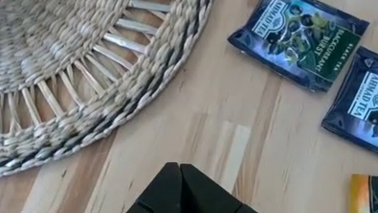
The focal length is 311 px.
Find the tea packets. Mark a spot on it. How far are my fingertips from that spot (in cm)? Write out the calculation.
Where the fingertips would meet: pixel (184, 180), depth ~ 11.0 cm
Tea packets: pixel (298, 20), depth ~ 21.8 cm
Ahead = object depth - fingertip depth = 21.8 - 11.0 = 10.8 cm
Right of the fingertips ~ 9.2 cm
Down from the fingertips ~ -9.3 cm
Total distance = sqrt(ahead**2 + right**2 + down**2) = sqrt(10.8**2 + 9.2**2 + (-9.3)**2) = 17.0 cm
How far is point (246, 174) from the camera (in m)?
0.196
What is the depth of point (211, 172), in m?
0.200
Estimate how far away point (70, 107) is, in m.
0.228
